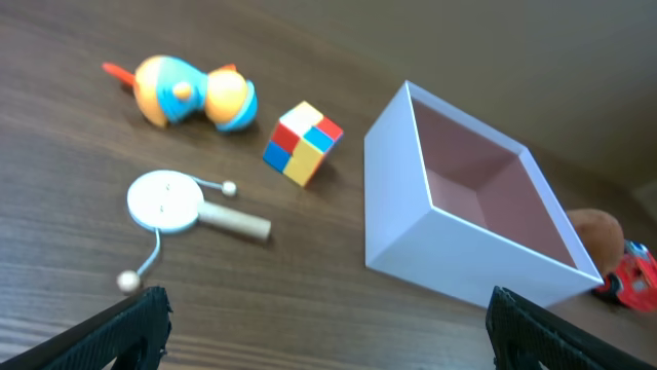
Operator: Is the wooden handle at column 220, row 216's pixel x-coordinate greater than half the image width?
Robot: No
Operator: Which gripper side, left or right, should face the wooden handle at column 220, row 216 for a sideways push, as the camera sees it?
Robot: Left
